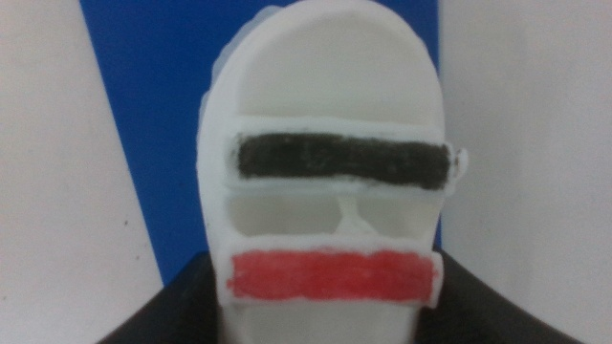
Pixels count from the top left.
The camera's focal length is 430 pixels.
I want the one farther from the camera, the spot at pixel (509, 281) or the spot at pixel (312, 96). spot at pixel (509, 281)
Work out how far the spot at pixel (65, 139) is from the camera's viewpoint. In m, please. 0.136
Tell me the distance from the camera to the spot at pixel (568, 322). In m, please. 0.192
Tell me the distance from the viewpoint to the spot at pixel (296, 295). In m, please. 0.080
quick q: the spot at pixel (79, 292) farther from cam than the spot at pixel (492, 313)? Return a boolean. True
